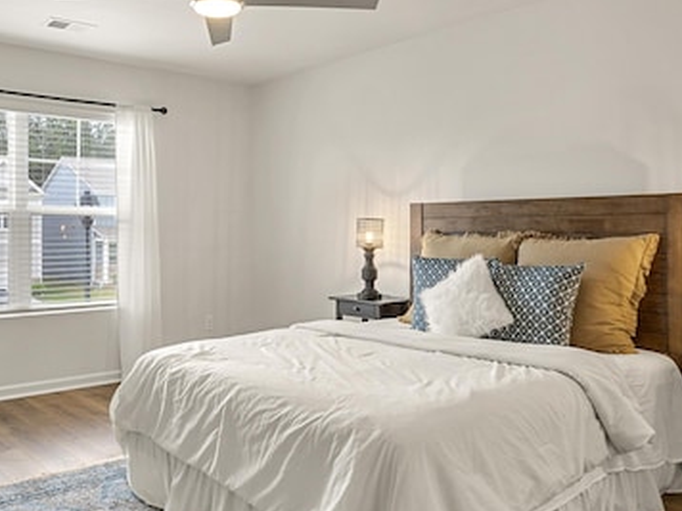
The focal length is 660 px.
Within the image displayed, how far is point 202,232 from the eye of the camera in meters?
5.66

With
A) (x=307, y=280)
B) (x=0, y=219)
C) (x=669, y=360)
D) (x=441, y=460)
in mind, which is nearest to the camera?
(x=441, y=460)

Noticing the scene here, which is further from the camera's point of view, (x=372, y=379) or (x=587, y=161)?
(x=587, y=161)

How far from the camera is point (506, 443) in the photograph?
2.20 metres

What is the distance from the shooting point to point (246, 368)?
263 centimetres

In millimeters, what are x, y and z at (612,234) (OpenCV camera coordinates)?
(1409, -116, 3726)

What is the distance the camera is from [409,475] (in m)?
1.86

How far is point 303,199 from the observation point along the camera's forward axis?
5.53 meters

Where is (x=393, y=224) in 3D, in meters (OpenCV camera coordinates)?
(0.36, -0.23, 4.88)

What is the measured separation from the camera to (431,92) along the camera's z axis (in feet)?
15.1

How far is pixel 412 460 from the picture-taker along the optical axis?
6.19ft

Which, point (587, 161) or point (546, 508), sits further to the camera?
point (587, 161)

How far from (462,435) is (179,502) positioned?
1258 mm

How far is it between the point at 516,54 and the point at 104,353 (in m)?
3.71

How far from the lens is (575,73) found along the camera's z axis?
12.9 ft

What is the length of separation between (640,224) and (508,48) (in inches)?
52.6

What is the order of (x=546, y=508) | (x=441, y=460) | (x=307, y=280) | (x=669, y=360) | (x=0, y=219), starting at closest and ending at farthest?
(x=441, y=460) → (x=546, y=508) → (x=669, y=360) → (x=0, y=219) → (x=307, y=280)

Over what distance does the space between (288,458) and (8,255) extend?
3.41m

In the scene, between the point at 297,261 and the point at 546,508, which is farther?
the point at 297,261

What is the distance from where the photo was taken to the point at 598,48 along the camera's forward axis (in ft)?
12.5

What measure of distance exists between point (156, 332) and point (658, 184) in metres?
3.62

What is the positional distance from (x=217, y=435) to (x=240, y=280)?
11.9ft

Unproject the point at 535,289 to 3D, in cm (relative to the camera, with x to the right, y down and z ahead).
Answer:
(91, 16, 333)
